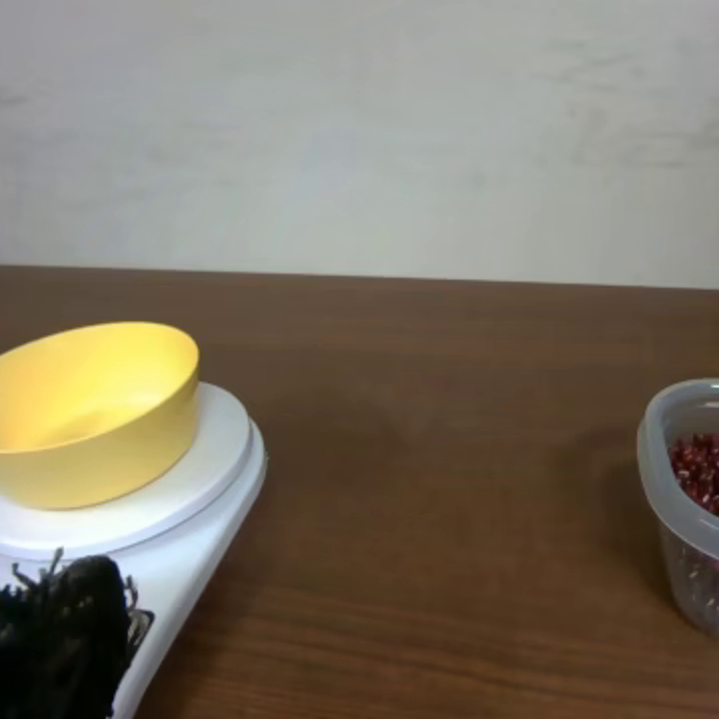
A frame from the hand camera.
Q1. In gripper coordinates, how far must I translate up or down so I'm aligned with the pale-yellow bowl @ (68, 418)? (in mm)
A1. 110 mm down

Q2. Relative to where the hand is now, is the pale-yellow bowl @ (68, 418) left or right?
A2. Left

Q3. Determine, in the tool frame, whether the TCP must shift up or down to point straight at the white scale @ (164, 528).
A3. Down

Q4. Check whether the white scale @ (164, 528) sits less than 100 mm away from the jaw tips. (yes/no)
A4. No

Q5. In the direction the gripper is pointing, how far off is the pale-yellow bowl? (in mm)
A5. 243 mm

